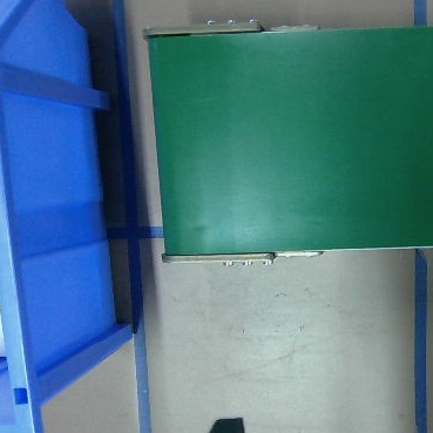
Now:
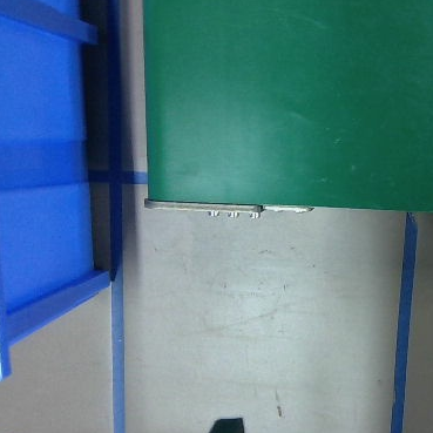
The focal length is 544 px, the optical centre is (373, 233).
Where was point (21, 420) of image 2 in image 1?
out of view
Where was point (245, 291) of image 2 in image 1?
[263, 335]
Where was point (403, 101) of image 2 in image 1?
[402, 143]
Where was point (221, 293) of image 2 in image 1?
[240, 338]
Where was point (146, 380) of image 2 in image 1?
[172, 429]
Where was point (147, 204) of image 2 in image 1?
[164, 259]
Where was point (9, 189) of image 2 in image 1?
[34, 255]
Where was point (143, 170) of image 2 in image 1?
[159, 225]
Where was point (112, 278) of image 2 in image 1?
[134, 331]
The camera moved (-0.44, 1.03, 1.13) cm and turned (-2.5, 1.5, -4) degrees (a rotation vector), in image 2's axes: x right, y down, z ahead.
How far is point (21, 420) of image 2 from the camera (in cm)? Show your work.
Same point in image 1: out of view, so can't triangulate
Estimated depth: about 47.2 cm
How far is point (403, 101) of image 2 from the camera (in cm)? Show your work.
Same point in image 1: (402, 143)
Lens distortion: small
With the camera's turn undone = (402, 143) rotated by (2.5, -1.5, 4) degrees = (395, 120)
Disparity in y = 120 - 101 = 19 px
Pixels from centre = 120 - 233 = -113 px
Depth = (focal length * move down - pixels from centre * move ahead) / disparity = (544 * 1.03 - (-113) * 1.13) / 19 = (560.32 - (-127.69)) / 19 = 688.01 / 19 = 36.2 cm
